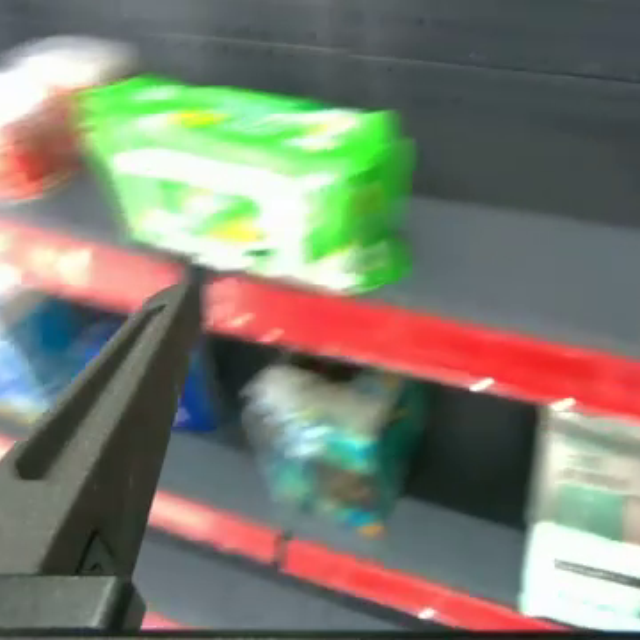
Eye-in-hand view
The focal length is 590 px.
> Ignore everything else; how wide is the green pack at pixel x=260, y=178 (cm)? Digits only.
11.5
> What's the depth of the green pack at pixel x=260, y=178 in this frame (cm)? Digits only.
33.5
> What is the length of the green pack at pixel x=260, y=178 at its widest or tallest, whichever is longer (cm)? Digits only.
20.1
